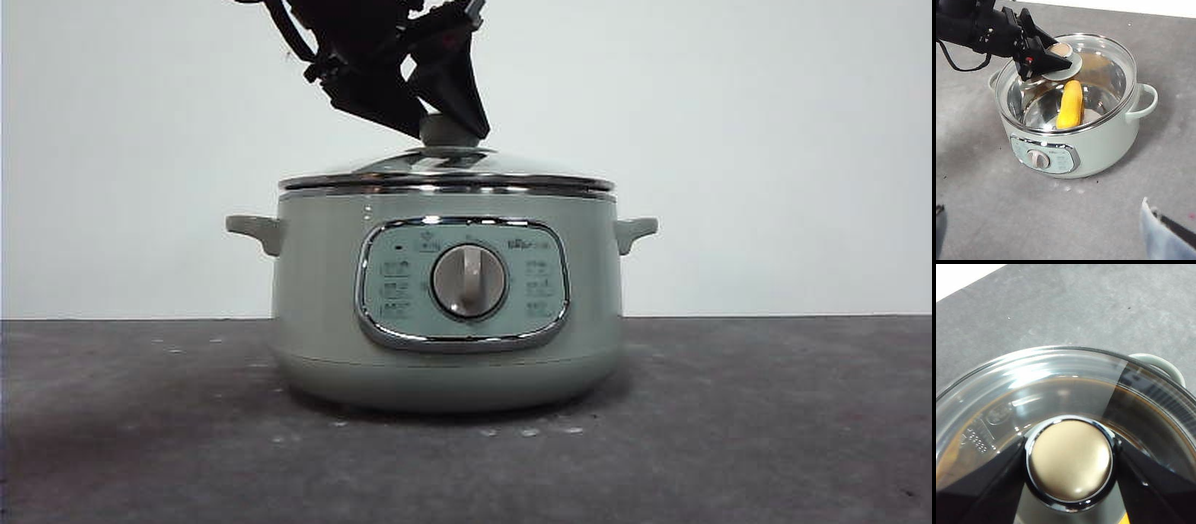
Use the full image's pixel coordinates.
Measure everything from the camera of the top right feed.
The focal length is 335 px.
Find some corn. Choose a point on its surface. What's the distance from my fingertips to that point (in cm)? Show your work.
Where the fingertips would meet: at (1048, 213), depth ~ 13.4 cm
Corn: at (1070, 105), depth ~ 60.2 cm
Forward = object depth - fingertip depth = 60.2 - 13.4 = 46.8 cm
Right of the fingertips ~ 3.8 cm
Down from the fingertips ~ -10.4 cm
Straight-line distance = sqrt(forward**2 + right**2 + down**2) = sqrt(46.8**2 + 3.8**2 + (-10.4)**2) = 48.1 cm
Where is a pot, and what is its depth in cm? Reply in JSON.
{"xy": [1072, 138], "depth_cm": 49.9}
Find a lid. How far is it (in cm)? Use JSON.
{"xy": [1102, 71], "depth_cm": 60.2}
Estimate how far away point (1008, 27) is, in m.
0.45
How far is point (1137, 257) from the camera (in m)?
0.49
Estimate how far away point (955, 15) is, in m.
0.41
